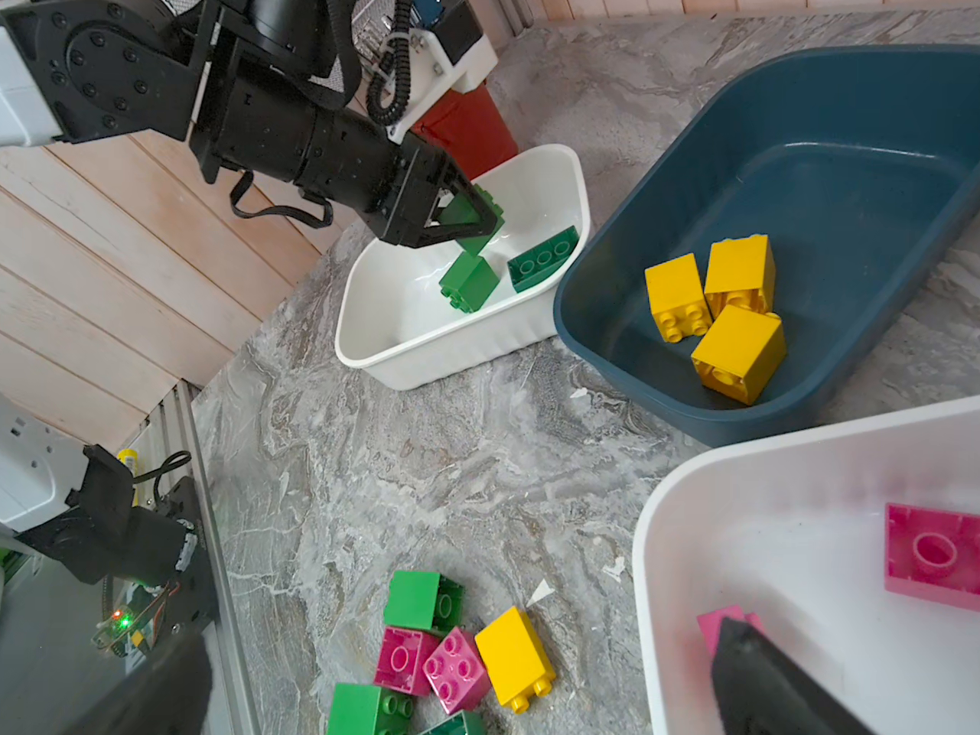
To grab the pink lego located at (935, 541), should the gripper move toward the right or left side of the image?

right

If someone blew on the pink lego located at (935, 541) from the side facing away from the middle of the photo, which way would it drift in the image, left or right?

left

